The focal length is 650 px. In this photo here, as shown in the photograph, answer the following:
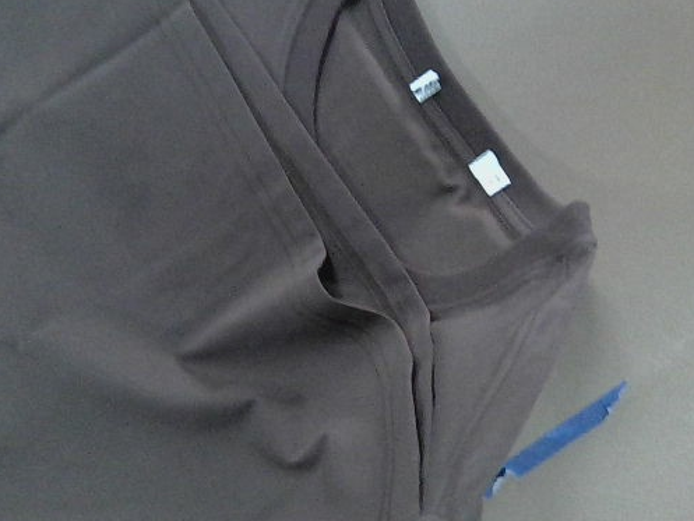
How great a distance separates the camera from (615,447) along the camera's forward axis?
0.995 ft

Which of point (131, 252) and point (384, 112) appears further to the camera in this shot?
point (131, 252)

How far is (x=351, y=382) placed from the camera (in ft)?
1.072

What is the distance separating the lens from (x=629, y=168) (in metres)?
0.297

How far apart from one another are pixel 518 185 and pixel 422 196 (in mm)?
47

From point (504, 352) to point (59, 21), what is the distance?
0.936ft

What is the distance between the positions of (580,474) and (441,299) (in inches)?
4.23

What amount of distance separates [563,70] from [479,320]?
125 mm

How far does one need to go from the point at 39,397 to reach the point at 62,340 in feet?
0.115

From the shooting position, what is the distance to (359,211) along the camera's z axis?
0.322 m

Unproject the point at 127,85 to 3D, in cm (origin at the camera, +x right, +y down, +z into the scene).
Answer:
(-11.4, -9.1, 34.3)

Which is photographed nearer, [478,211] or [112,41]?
[478,211]

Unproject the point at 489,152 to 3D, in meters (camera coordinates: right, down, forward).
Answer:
(0.069, -0.052, 0.309)

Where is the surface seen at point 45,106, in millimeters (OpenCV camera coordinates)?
(-161, -82, 352)

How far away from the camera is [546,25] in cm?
30.2

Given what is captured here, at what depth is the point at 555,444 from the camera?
309 millimetres

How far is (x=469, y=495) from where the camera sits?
18.2 cm

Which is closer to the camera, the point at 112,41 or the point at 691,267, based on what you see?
the point at 691,267

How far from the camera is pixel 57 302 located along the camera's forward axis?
354 millimetres

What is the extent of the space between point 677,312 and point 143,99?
28.6 cm

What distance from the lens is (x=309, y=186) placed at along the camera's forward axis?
0.327m
